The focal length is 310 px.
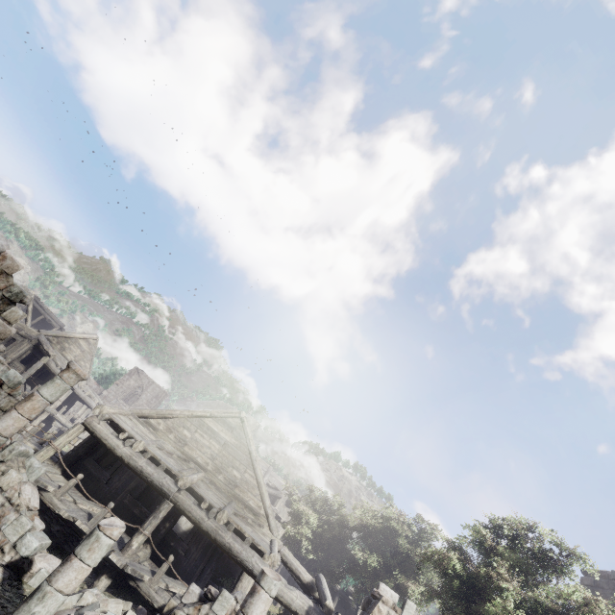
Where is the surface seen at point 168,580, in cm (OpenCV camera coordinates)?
(-465, 916, 1030)

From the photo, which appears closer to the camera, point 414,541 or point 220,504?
point 220,504

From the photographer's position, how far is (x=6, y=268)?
24.5 feet

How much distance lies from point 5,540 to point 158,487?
156 inches

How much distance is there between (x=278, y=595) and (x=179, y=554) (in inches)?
170

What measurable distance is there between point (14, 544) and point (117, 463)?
523 centimetres

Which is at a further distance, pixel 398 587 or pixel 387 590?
pixel 398 587

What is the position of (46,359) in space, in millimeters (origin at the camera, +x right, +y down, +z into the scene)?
(-18931, 3800, 22312)

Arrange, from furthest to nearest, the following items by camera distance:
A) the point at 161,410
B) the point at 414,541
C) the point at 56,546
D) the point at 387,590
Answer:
the point at 414,541
the point at 161,410
the point at 56,546
the point at 387,590

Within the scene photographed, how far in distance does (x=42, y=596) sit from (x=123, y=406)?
3996 centimetres

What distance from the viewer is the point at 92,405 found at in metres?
28.6

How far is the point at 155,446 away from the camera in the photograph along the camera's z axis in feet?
41.6

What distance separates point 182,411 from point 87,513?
16.3 feet

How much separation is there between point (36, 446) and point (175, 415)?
542 centimetres

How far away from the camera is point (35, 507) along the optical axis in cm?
859

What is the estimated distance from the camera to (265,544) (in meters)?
11.7

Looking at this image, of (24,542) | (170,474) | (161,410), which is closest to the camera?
(24,542)

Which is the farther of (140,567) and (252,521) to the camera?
(252,521)

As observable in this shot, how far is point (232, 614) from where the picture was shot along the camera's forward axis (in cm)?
804

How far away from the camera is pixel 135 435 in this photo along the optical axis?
12.2 m

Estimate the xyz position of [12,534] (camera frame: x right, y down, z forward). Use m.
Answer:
(-7.58, 5.85, 7.92)

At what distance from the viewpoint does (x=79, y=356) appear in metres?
27.7

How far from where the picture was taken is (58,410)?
91.6 feet
